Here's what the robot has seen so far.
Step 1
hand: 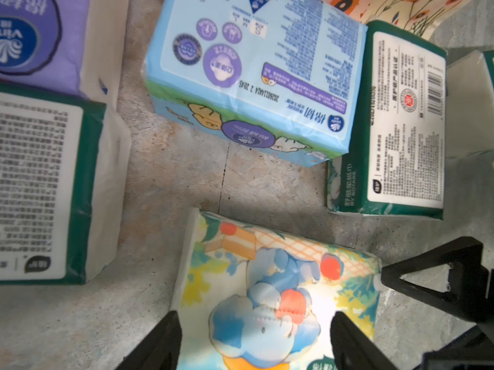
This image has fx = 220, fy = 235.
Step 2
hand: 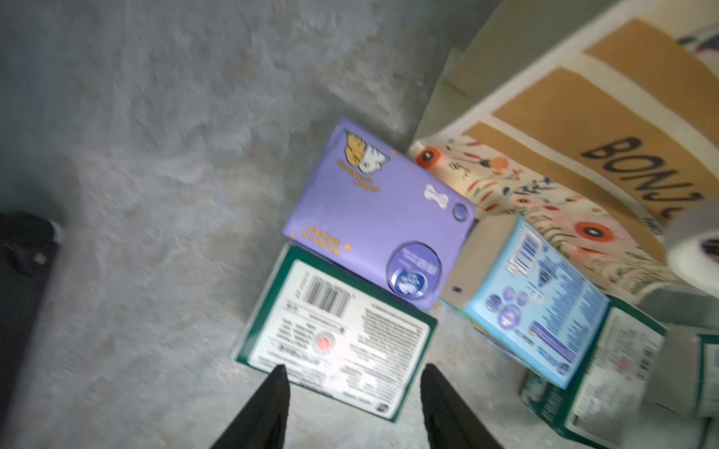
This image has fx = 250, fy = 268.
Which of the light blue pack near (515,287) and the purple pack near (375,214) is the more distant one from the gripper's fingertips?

light blue pack

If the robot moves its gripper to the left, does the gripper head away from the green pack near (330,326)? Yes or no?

no

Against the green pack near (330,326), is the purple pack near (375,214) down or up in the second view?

up

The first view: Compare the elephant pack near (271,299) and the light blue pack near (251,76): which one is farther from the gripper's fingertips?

light blue pack

